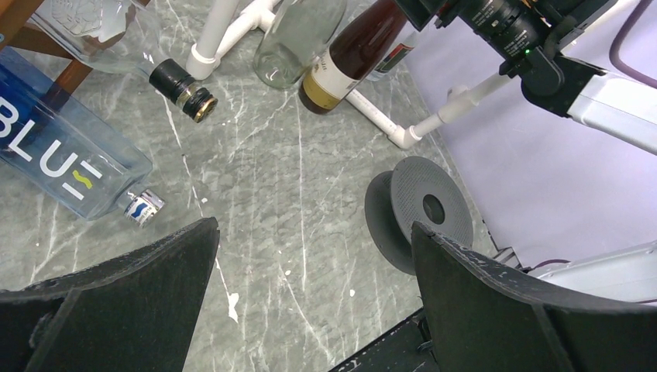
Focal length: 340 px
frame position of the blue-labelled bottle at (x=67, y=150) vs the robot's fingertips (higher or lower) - higher
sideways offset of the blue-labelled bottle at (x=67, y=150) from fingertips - 0.21 meters to the left
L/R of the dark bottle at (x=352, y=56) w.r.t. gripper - right
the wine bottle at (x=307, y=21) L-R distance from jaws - 0.03 meters to the left
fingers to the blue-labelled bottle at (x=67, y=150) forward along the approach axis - 0.11 meters
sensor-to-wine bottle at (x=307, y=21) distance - 0.47 meters
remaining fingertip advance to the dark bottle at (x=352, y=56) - 0.38 meters
